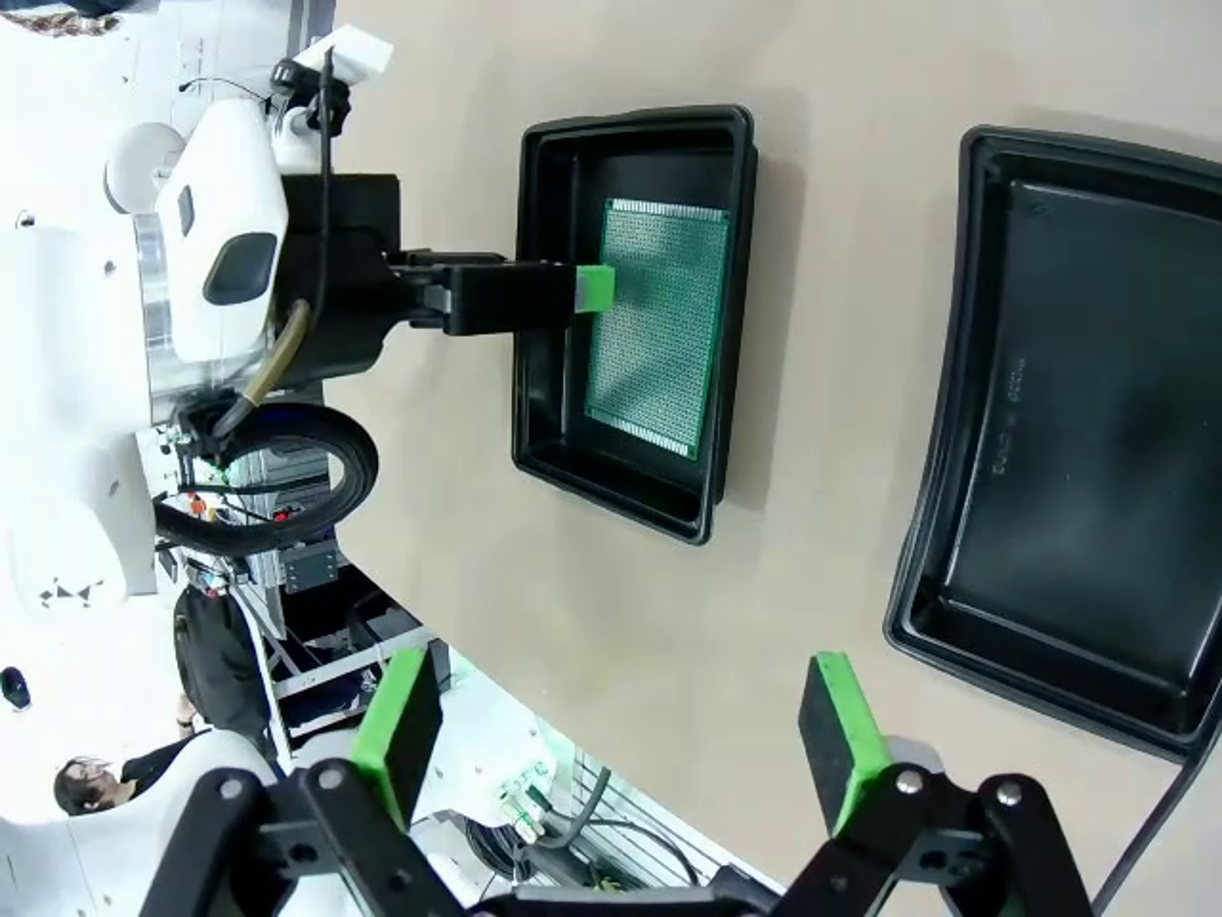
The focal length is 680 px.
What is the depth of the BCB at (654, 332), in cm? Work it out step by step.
Physical size ≈ 12.0 cm
Edge pixels: (642, 438), (670, 204)
Size in the image = sqrt((670 - 642)^2 + (438 - 204)^2) = 236 px
Distance from the camera = focal length * physical size / size in the image = 680 * 12.0 / 236 = 34.6 cm
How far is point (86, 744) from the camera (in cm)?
232.0
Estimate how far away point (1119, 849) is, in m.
0.20
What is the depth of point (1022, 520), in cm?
22.5
